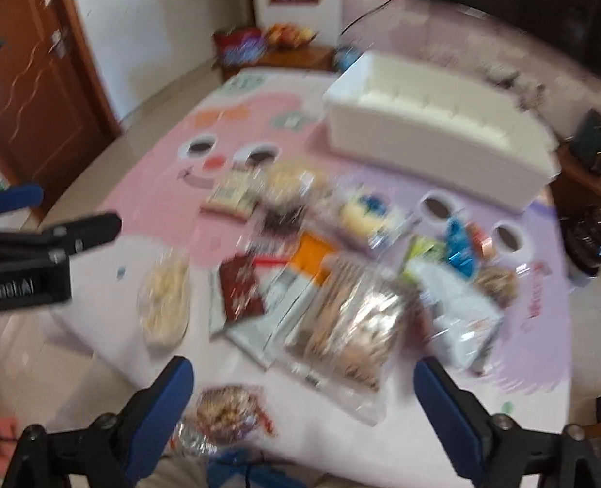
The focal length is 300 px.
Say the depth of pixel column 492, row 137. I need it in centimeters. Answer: 44.4 cm.
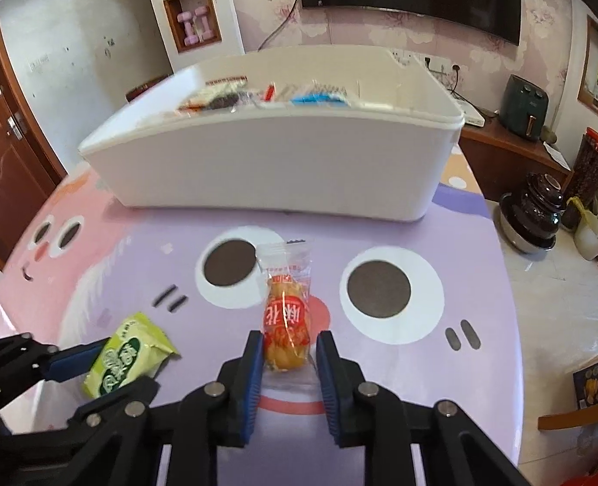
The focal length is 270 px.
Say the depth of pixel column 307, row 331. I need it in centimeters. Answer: 11.9 cm.
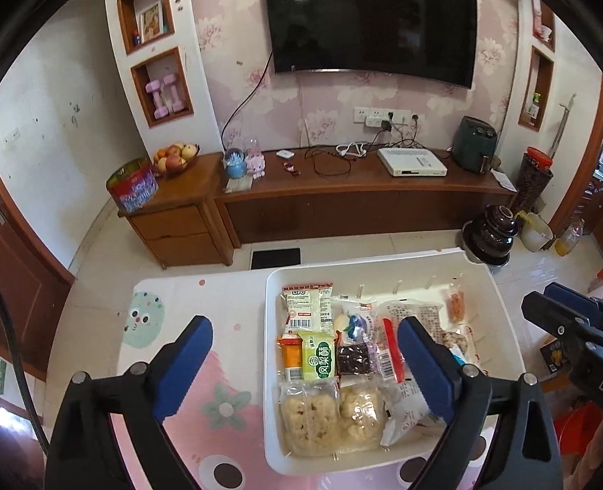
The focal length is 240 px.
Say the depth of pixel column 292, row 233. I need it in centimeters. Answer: 131.6 cm.
